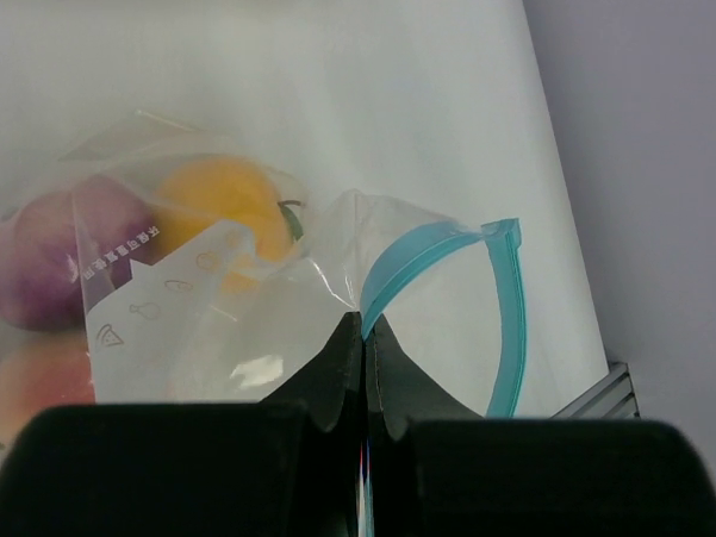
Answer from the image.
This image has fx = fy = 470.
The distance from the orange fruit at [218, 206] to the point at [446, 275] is 26 centimeters.
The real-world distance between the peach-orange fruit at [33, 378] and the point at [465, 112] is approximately 45 centimeters.
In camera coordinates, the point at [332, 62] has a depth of 39 centimeters.
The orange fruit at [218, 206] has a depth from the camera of 24 centimeters.
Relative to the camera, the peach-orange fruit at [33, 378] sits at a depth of 21 centimeters.
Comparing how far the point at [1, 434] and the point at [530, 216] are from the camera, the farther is the point at [530, 216].
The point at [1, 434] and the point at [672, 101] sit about 70 centimeters from each other.
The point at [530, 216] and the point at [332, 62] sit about 30 centimeters from each other.
